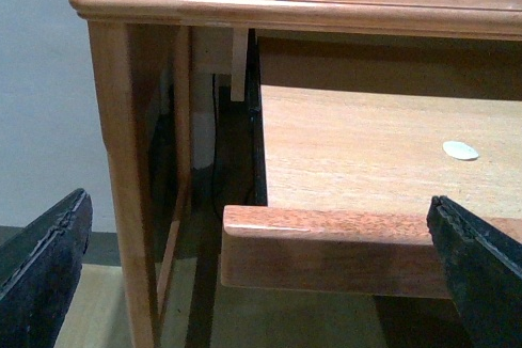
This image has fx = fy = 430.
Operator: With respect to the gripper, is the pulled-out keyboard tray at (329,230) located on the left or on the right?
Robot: right
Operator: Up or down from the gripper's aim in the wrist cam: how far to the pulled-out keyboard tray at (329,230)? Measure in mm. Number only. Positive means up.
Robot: -88
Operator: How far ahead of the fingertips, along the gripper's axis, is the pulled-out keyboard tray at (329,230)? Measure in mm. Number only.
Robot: 82
